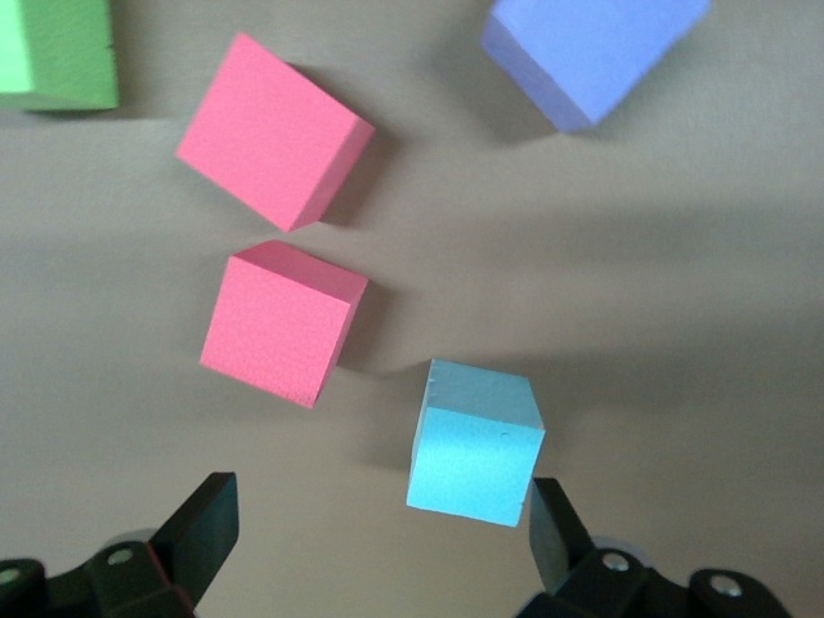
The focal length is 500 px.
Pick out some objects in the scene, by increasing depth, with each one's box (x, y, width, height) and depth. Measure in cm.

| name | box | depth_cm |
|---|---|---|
| blue cube | [482, 0, 229, 133] | 19.8 |
| pink cube | [176, 33, 197, 197] | 21.5 |
| green cube | [0, 0, 118, 111] | 22.5 |
| pink cube | [201, 241, 167, 167] | 23.7 |
| light blue cube | [407, 359, 138, 168] | 24.3 |

